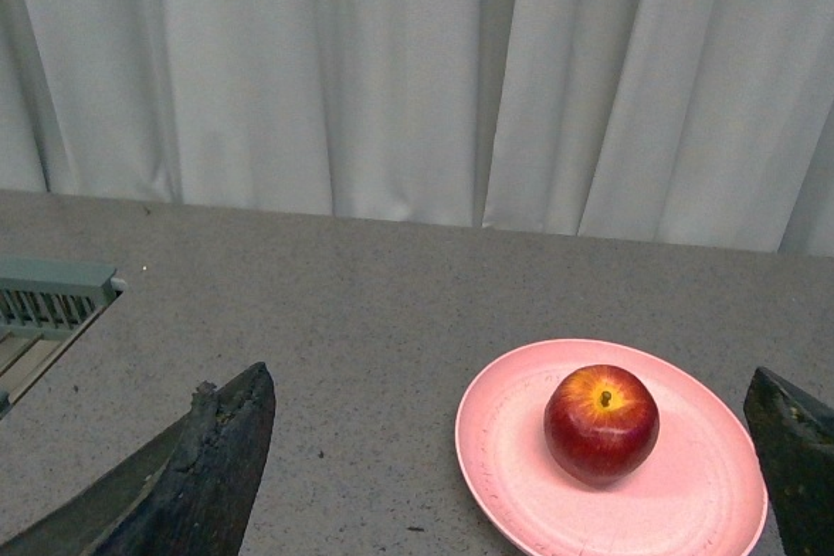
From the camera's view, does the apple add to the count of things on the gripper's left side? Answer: no
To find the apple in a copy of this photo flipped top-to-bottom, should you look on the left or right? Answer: right
